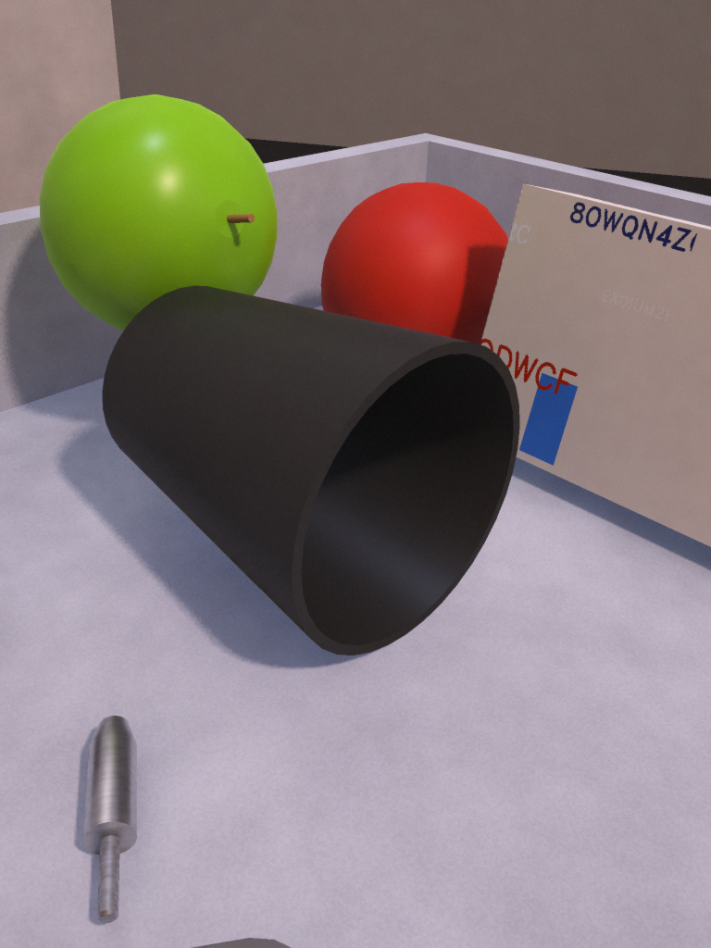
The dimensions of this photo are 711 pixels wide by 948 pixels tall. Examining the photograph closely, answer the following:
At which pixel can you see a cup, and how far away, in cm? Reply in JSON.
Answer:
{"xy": [275, 430], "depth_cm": 20.9}

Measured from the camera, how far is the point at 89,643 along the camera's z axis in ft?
0.811

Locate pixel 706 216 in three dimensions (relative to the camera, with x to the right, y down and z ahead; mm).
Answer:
(150, -110, 387)

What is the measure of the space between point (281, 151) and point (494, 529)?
3463 mm

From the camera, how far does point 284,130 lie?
363.2 centimetres

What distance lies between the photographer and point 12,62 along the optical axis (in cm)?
68.7

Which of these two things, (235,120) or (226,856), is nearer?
(226,856)

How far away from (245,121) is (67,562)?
12.101 ft

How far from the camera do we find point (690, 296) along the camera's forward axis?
274 mm

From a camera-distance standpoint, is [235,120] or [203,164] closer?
[203,164]

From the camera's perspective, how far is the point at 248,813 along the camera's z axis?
203mm

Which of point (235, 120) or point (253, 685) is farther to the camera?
point (235, 120)

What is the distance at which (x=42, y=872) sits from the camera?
189 millimetres

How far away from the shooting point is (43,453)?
1.090ft

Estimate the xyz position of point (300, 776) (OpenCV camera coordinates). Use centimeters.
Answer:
(-1.3, 7.1, 21.2)

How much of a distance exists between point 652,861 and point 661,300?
0.539 ft

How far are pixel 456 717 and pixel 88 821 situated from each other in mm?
92

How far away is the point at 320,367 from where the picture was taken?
0.213 metres
